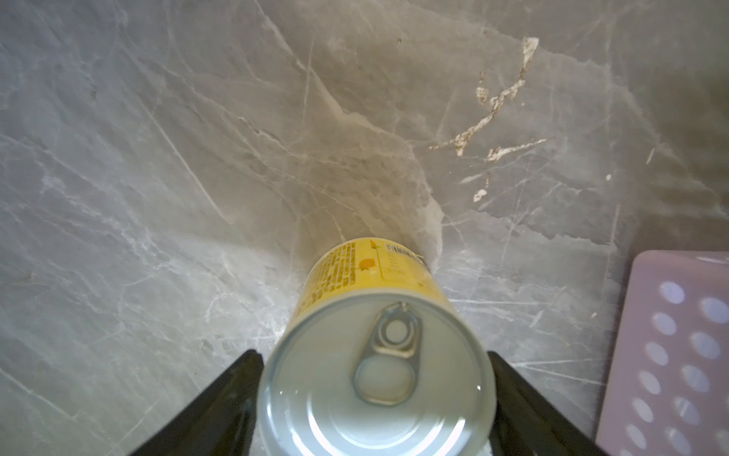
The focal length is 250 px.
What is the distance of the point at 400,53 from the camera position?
12.0 centimetres

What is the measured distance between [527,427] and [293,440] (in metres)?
0.07

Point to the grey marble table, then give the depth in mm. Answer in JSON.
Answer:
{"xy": [158, 158], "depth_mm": 124}

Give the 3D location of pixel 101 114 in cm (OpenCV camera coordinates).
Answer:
(-12.6, -4.7, 12.0)

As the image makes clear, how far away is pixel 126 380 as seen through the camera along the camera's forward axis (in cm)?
14.4

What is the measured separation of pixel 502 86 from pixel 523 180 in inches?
1.77

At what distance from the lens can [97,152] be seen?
0.12m

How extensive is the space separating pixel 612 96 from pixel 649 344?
4.61 inches

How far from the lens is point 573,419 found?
0.16 meters

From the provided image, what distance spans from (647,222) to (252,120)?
21.3cm

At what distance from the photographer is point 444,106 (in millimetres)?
125

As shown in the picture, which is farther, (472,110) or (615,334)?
(615,334)

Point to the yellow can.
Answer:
[375,379]

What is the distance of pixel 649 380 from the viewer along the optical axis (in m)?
0.12

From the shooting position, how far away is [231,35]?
4.59 inches

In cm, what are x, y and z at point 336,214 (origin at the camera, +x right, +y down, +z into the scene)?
(-1.5, -0.3, 13.2)

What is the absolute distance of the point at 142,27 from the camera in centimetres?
11.5

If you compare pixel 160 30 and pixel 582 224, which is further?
pixel 582 224
